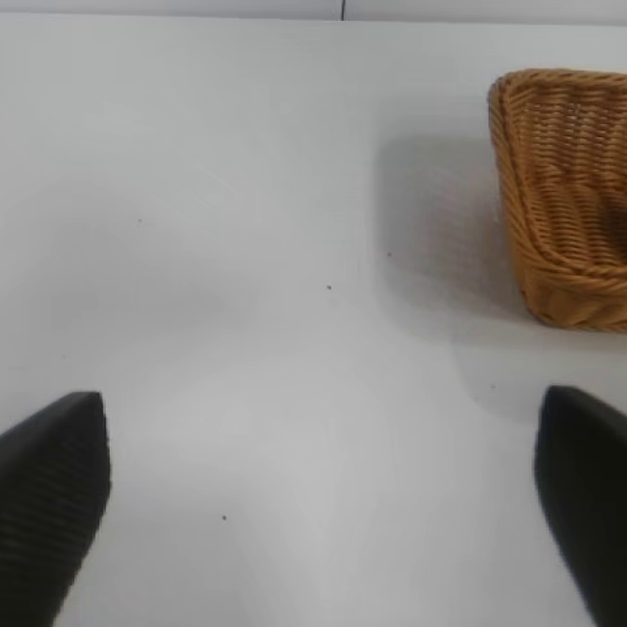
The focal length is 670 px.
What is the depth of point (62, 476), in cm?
10.3
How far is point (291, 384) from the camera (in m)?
0.411
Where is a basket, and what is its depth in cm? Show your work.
Pixel: (588, 143)
Opposite edges: (615, 75), (615, 331)
Apparent size = 331 − 75 = 256 px
True size ≈ 17.9 cm
Depth = focal length × true size / apparent size = 670 × 17.9 / 256 = 46.8 cm
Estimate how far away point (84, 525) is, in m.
0.112
